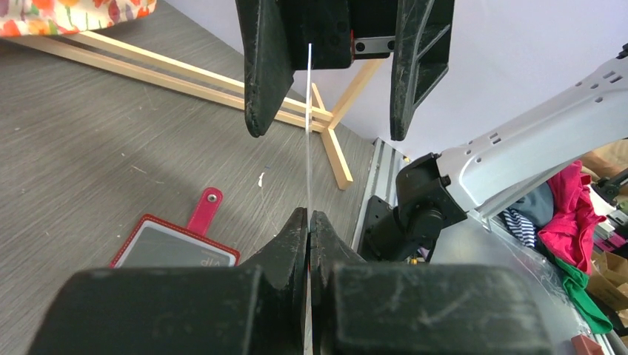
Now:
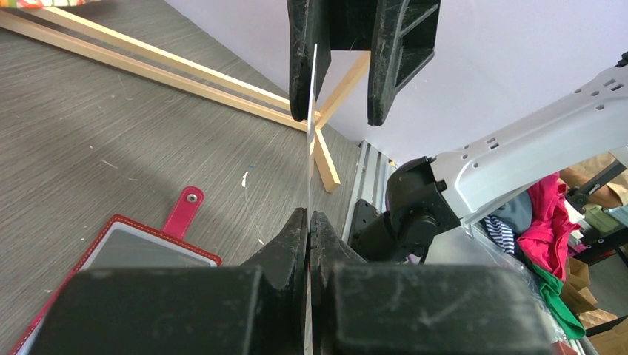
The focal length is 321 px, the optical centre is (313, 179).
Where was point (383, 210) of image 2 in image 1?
[395, 205]
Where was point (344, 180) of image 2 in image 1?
[357, 178]
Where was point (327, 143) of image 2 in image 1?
[340, 142]
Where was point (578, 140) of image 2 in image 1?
[579, 133]
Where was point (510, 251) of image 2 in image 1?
[530, 244]
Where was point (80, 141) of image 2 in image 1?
[113, 150]
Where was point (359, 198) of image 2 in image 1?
[372, 195]
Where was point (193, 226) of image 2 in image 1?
[214, 223]
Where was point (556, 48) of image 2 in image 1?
[570, 38]
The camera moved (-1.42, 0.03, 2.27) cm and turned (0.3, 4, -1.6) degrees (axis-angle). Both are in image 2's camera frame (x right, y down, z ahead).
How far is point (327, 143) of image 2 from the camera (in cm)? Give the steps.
Match in image 1: (340, 142)
Lens distortion: small
Without the rotation = (340, 142) rotated by (-0.3, -4, 1.6) degrees = (319, 144)
Disparity in x = 319 − 327 = -8 px, too small to triangulate
Estimated depth ≈ 59.7 cm
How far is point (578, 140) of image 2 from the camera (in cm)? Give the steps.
Match in image 1: (579, 133)
Lens distortion: small
Without the rotation = (579, 133) rotated by (-0.3, -4, 1.6) degrees = (544, 144)
Disparity in x = 544 − 578 = -34 px
Pixels from centre = 544 − 313 = 231 px
Depth = (focal length × move right − pixels from centre × move ahead) ÷ disparity = (321 × (-1.42) − 231 × 2.27) ÷ (-34) = (-455.82 − 524.37) ÷ (-34) = -980.19 ÷ (-34) = 28.8 cm
